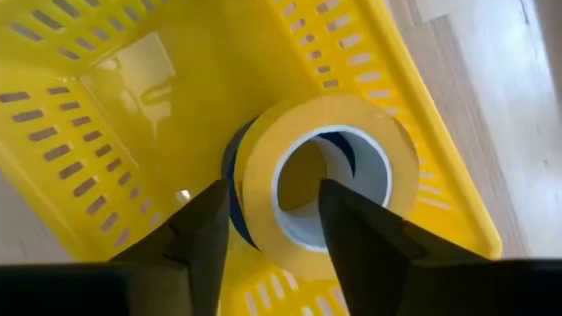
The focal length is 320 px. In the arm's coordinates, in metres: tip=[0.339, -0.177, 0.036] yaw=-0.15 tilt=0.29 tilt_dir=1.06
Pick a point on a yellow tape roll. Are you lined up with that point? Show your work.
Yellow tape roll: at (260, 188)
Spot straight below the gripper: (280, 191)
Error right in the picture: about -0.009 m
Error up in the picture: about 0.003 m
Picture right, in the arm's axes = (cos(yaw), sin(yaw)) = (cos(-0.15), sin(-0.15)) = (0.989, -0.149)
Picture up, in the arm's axes = (-sin(yaw), cos(yaw)) = (0.149, 0.989)
Move = error right * picture right + error up * picture up = -0.009 * (0.989, -0.149) + 0.003 * (0.149, 0.989) = (-0.008, 0.004) m
Goal = tip + move = (0.339, -0.177) + (-0.008, 0.004) = (0.331, -0.173) m
Length of the move = sqrt((-0.008)^2 + 0.004^2) = 0.009 m
Lined up (within 0.02 m)? 0.009 < 0.02, so yes
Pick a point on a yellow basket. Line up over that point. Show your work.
Yellow basket: at (73, 106)
Spot straight below the gripper: (280, 191)
Error right in the picture: about -0.077 m
Error up in the picture: about 0.028 m
Picture right, in the arm's axes = (cos(yaw), sin(yaw)) = (cos(-0.15), sin(-0.15)) = (0.989, -0.149)
Picture up, in the arm's axes = (-sin(yaw), cos(yaw)) = (0.149, 0.989)
Move = error right * picture right + error up * picture up = -0.077 * (0.989, -0.149) + 0.028 * (0.149, 0.989) = (-0.072, 0.039) m
Goal = tip + move = (0.339, -0.177) + (-0.072, 0.039) = (0.267, -0.138) m
Length of the move = sqrt((-0.072)^2 + 0.039^2) = 0.082 m
Lined up before the move (within 0.02 m)? 0.082 >= 0.02, so no
